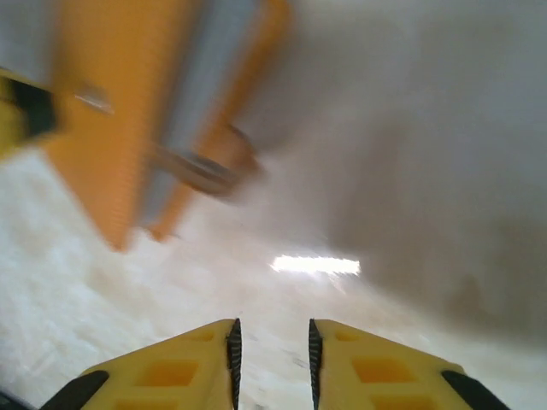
Q1. distance camera the point at <328, 312>
Answer in millimetres. A rough figure will do.
A1. Roughly 115 millimeters.

Q2. Tell me the distance between the camera and the point at <372, 213>. Answer in millimetres. A rough figure will do.
A2. Roughly 96 millimeters.

Q3. The point at <260, 98> and the point at <328, 312>: distance, in millimetres? A rough figure will do.
A3. Roughly 74 millimeters.

Q4. What's the depth of the point at <201, 243> in this frame, in millimetres? A rough figure will do.
A4. Roughly 136 millimeters.

Q5. Which is nearer in depth, the point at <173, 297> or the point at <336, 67>?
A5. The point at <336, 67>.

Q6. I need to know: is the point at <260, 98> over 200 millimeters from the camera? Write 1 for yes and 0 for no.
A6. 0

